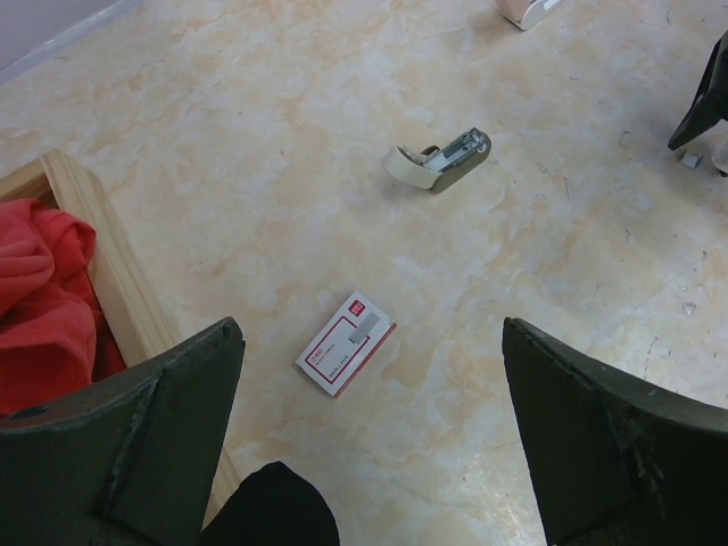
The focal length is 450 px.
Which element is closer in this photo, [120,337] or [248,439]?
[120,337]

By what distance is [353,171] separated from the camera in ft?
1.213

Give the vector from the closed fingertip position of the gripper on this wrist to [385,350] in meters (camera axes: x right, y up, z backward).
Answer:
(0.010, -0.037, -0.174)

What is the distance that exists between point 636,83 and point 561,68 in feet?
0.201

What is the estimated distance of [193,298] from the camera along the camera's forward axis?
352 millimetres

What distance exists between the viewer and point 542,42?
387mm

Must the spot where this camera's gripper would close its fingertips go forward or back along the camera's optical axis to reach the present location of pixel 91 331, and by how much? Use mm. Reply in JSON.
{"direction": "forward", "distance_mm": 67}

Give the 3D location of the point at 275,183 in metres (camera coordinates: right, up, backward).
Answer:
(-0.079, 0.076, -0.375)

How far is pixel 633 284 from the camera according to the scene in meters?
0.318

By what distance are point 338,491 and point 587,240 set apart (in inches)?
10.01

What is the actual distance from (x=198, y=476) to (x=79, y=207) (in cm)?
29.4

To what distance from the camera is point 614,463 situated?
0.260ft

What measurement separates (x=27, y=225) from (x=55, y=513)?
0.877ft

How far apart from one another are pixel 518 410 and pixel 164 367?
0.099 metres

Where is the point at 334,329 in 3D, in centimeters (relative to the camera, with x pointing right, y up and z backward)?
(-2.5, -4.0, -32.1)

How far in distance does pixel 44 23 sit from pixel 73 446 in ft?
1.758

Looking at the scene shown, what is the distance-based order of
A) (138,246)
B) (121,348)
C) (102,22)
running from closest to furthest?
(121,348) < (138,246) < (102,22)

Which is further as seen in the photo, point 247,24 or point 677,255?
point 247,24

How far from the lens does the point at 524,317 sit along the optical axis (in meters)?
0.319

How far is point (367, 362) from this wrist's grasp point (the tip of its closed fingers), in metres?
0.179

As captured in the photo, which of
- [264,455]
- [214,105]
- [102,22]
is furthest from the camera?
[102,22]

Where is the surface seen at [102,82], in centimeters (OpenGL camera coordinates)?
(-26.1, 18.7, -42.9)

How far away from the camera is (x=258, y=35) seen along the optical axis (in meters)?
0.425

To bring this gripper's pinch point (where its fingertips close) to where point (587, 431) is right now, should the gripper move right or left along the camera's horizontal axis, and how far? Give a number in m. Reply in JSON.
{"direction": "right", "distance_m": 0.043}

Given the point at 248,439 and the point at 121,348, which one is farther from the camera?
the point at 248,439

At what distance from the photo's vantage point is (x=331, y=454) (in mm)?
307

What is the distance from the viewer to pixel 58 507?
0.065 meters
